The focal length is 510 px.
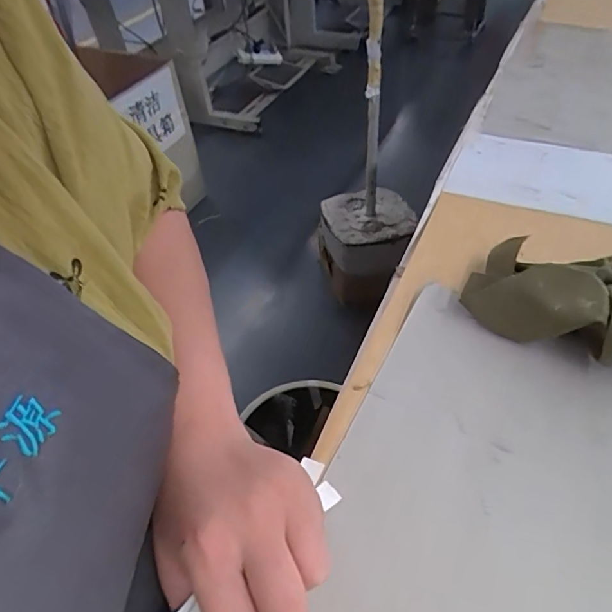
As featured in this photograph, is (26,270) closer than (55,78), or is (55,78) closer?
(26,270)

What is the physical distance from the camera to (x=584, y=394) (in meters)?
0.33

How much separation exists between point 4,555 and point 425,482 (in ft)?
0.72

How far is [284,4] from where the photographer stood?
2293 millimetres

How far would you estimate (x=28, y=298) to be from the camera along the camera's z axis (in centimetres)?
18.2

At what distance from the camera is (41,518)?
0.571ft

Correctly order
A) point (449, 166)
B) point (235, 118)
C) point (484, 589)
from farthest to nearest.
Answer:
point (235, 118)
point (449, 166)
point (484, 589)

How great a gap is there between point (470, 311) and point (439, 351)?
0.04m

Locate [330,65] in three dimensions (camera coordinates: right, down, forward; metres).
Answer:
(0.109, -1.019, 2.195)

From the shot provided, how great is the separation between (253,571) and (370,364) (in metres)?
0.17

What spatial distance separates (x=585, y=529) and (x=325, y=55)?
229.8 centimetres

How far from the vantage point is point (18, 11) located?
20.8cm

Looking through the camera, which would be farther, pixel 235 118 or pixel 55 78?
pixel 235 118

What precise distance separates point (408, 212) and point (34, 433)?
126.0cm

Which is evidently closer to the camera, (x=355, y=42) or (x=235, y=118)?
(x=235, y=118)

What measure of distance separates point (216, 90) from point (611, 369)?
233.5 centimetres

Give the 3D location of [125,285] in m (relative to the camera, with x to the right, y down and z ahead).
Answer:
(-0.082, -0.009, 0.239)

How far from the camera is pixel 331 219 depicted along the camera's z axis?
1.36 metres

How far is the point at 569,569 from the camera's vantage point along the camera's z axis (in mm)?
261

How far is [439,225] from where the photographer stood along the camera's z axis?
0.51 m

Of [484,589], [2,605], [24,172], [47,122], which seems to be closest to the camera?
[2,605]

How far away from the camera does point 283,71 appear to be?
2.09 m

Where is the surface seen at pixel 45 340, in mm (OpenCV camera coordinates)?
(-92, 12, 185)
